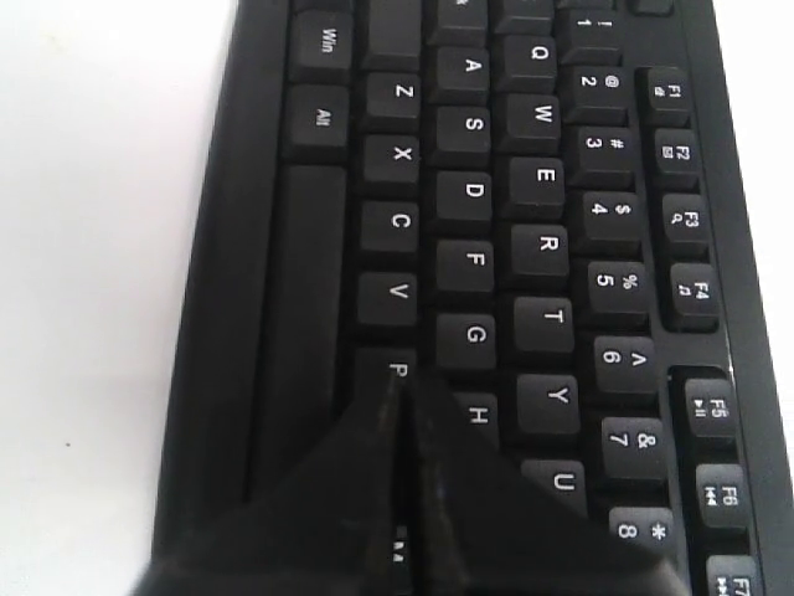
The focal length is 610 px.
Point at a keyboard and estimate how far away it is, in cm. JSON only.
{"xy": [484, 191], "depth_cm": 15.9}
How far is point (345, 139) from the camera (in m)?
0.162
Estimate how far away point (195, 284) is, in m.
0.154
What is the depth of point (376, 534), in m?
0.061
